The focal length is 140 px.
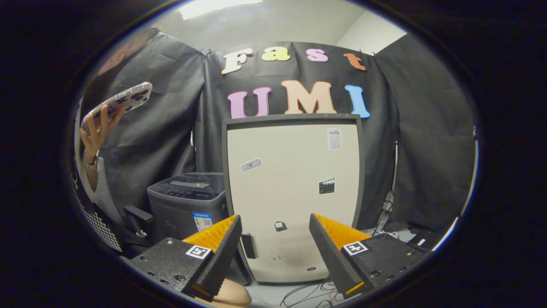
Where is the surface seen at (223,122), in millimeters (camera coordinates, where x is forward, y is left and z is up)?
(334, 139, 112)

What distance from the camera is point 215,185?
478 millimetres

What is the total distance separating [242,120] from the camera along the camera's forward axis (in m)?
0.328

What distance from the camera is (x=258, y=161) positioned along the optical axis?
33.4 centimetres

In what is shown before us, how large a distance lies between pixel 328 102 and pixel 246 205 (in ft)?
2.567

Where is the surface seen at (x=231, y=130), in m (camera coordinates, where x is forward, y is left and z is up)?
(0.334, 0.114, 0.084)

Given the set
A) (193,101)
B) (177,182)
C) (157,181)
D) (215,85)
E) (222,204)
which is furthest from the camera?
(215,85)

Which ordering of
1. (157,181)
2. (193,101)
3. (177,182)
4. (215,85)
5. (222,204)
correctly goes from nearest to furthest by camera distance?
1. (222,204)
2. (177,182)
3. (157,181)
4. (193,101)
5. (215,85)

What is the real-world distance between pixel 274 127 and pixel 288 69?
2.452ft

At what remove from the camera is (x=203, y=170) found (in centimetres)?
82.0

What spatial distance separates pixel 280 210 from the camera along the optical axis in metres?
0.335

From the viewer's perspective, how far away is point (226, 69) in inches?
31.28

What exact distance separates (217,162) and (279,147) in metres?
0.658

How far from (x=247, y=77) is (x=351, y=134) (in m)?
0.833

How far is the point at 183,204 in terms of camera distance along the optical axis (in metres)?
0.346

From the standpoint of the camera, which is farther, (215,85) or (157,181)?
(215,85)

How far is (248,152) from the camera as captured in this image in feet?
1.099

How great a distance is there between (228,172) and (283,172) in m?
0.137

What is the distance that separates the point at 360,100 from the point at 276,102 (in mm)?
583

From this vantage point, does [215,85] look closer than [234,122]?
No

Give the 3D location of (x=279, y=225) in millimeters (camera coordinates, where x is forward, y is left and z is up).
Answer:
(337, -8, -203)

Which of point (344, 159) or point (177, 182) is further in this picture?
point (177, 182)

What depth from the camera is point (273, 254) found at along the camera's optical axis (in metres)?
0.340
